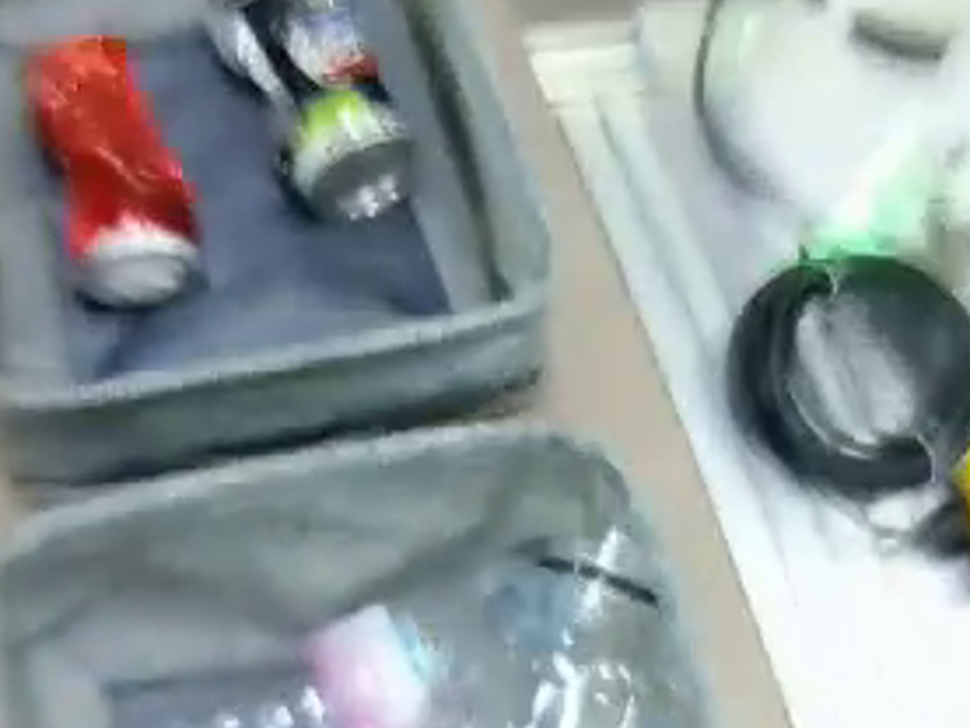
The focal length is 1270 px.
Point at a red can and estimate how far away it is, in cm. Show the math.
Pixel: (113, 173)
Edge pixels: (62, 185), (174, 154)
Span in pixels = sqrt((174 - 62)**2 + (185 - 154)**2) = 116 px
True span ~ 4.8 cm
Distance from the camera = focal length * true span / span in pixels = 1270 * 4.8 / 116 = 52.6 cm
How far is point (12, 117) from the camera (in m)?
0.542
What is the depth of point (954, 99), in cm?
65.2
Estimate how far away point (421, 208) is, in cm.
54.4
